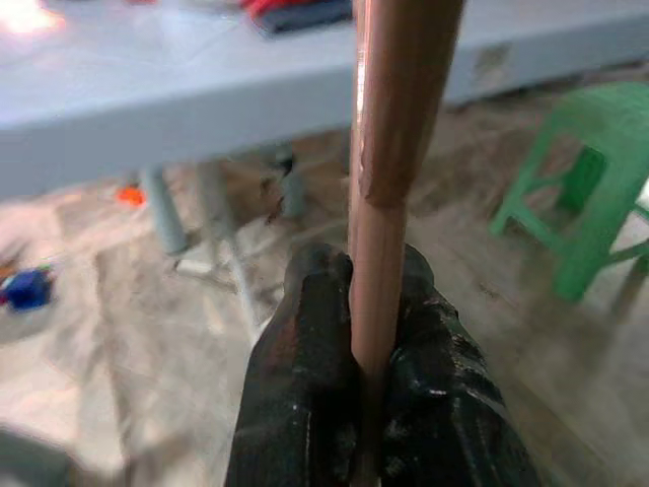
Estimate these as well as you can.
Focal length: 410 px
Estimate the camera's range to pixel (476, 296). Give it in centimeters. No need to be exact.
103 centimetres
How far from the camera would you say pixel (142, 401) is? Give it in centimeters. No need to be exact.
85 centimetres
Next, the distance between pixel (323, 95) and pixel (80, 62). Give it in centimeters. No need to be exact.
16 centimetres
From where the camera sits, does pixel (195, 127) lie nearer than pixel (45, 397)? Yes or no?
yes
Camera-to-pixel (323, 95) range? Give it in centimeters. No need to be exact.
25 centimetres
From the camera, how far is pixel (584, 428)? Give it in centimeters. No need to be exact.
81 centimetres
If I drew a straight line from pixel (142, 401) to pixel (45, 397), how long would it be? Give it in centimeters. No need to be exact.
21 centimetres
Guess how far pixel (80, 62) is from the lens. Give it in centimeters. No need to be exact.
26 centimetres
